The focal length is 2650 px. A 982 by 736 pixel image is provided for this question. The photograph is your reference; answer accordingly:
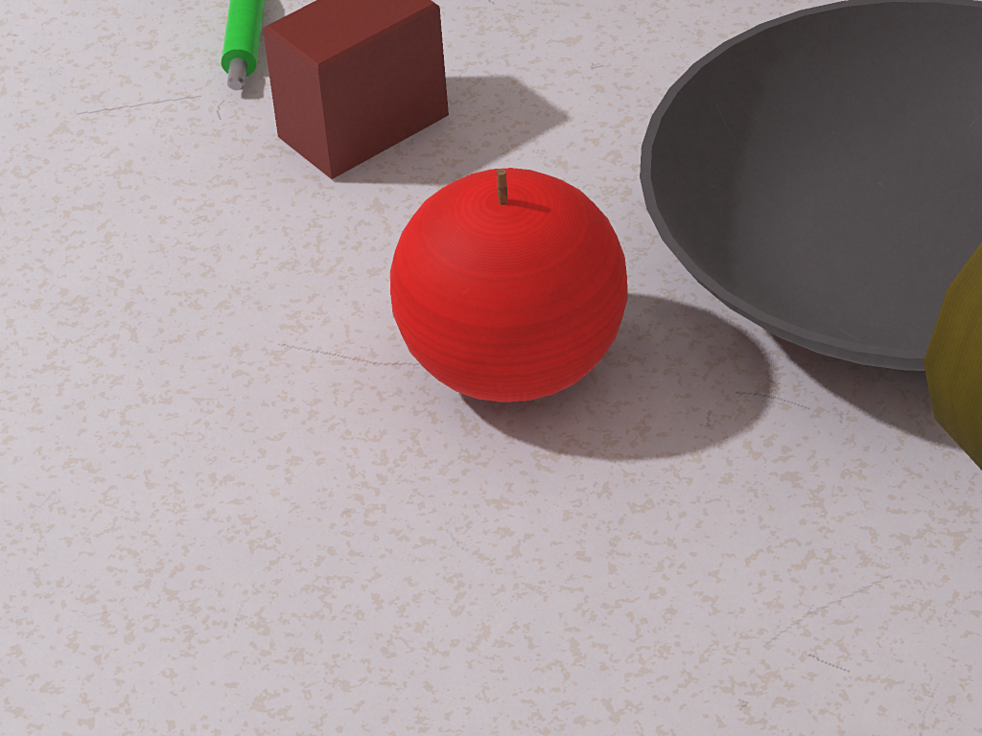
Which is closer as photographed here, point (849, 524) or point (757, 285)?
point (849, 524)

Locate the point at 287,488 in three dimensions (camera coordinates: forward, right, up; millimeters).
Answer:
(700, -54, -32)

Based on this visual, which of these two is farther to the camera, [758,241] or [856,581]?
[758,241]

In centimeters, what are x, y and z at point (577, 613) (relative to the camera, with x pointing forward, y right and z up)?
(66.4, 2.2, -6.2)

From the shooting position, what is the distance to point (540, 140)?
0.799 m

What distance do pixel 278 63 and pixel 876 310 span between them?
0.190 metres

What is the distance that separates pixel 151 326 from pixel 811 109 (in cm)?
20.4

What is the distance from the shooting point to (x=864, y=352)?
678 millimetres

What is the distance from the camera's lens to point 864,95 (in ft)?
2.578

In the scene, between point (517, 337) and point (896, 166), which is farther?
point (896, 166)

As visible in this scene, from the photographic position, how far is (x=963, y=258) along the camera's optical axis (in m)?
0.745

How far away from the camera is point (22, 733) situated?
64.6 cm

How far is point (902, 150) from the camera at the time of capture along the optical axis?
78.0cm

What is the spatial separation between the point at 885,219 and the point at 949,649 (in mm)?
156

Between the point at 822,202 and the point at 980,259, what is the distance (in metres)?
0.397

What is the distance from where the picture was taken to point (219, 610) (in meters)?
0.671

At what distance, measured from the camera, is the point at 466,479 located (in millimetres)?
699

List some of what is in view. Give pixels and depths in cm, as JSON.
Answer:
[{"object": "block", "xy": [355, 78], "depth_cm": 77.2}]
